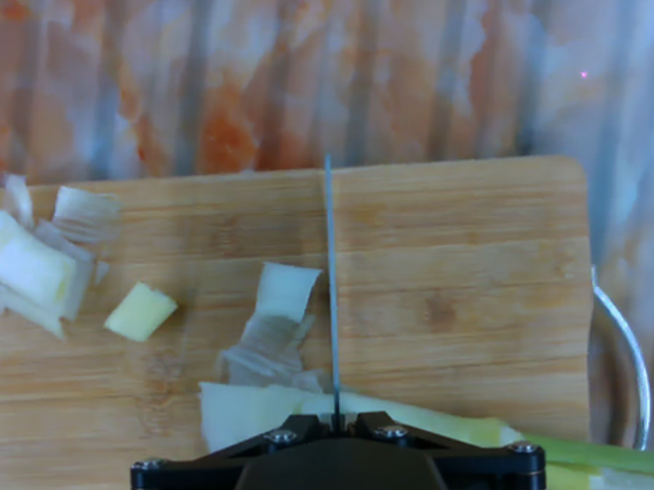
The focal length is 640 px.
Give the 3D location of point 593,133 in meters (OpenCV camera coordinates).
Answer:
(0.128, -0.053, 0.304)

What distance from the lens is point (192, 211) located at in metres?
0.295

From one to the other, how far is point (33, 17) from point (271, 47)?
0.378ft

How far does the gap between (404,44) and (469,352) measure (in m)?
0.149

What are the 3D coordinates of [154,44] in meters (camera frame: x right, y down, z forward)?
(-0.083, -0.096, 0.311)

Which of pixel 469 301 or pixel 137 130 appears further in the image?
pixel 137 130

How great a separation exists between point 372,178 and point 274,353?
0.300ft

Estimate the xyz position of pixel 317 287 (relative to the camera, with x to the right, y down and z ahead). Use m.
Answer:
(-0.005, 0.020, 0.293)

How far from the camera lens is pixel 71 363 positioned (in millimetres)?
298

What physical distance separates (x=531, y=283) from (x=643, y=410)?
84mm

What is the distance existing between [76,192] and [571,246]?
0.227m

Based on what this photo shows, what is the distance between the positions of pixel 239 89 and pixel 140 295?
108 mm

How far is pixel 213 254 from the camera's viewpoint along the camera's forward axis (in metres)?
0.295

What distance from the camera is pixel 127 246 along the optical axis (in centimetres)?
29.6

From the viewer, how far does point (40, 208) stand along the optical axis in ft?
0.968

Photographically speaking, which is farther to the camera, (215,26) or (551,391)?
(215,26)

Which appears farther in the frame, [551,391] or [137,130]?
[137,130]

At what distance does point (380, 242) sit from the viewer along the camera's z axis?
293mm

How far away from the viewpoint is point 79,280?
290mm

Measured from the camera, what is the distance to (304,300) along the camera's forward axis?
284 millimetres

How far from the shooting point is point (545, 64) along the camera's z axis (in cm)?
30.5
